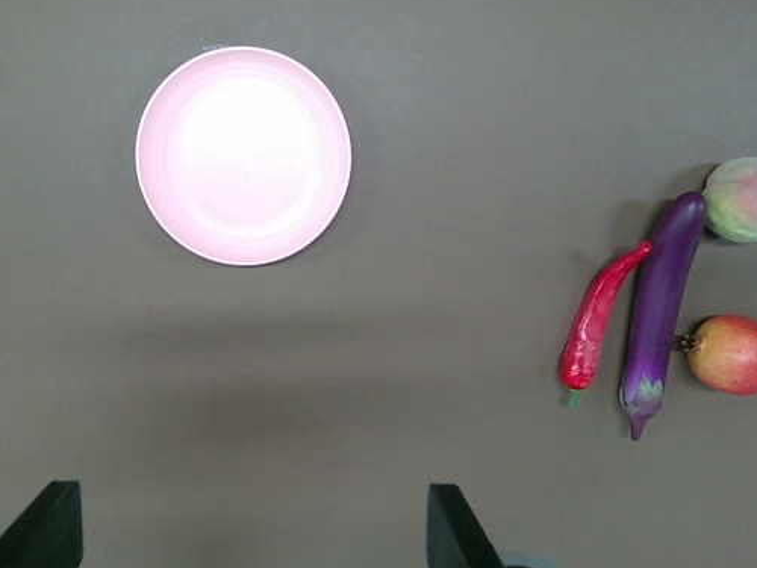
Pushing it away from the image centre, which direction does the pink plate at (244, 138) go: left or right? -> left
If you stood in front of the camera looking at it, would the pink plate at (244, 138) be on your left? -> no
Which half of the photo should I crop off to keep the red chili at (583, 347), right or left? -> left
